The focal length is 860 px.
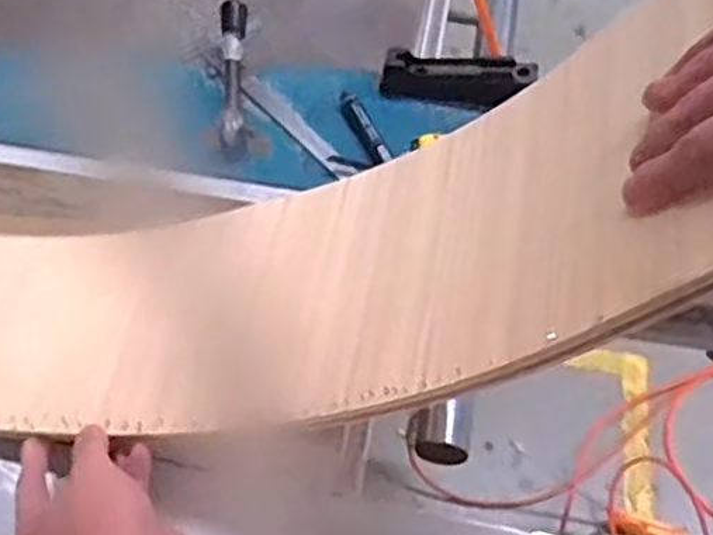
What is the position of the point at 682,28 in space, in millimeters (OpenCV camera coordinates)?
(153, -112, 400)

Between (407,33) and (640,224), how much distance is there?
579mm

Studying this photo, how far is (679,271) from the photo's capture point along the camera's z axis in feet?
1.08

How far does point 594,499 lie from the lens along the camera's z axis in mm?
1487

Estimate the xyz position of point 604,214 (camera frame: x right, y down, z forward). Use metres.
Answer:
(0.112, -0.024, 0.387)

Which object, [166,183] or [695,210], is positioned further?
[166,183]

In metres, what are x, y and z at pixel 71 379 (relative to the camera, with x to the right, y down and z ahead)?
(-0.206, 0.081, 0.619)

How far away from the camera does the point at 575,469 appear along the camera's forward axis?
1518 millimetres

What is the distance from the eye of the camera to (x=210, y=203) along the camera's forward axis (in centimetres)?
65.7

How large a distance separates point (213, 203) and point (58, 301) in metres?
0.14

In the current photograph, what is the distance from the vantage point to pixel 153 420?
0.57 metres

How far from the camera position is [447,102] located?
0.75m

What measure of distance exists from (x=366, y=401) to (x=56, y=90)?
46.9 centimetres

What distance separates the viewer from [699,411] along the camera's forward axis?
5.355ft

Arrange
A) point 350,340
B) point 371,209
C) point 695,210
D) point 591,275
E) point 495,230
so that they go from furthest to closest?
point 371,209
point 350,340
point 495,230
point 591,275
point 695,210

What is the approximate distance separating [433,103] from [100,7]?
0.38 metres

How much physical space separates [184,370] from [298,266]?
10.5cm

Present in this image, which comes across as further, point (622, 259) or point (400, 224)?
point (400, 224)

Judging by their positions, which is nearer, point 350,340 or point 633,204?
point 633,204

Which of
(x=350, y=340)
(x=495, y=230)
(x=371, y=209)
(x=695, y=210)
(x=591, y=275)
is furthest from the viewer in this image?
(x=371, y=209)

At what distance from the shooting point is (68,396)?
0.61 m

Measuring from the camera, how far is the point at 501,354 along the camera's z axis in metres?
0.41

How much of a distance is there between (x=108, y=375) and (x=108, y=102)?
0.26 meters
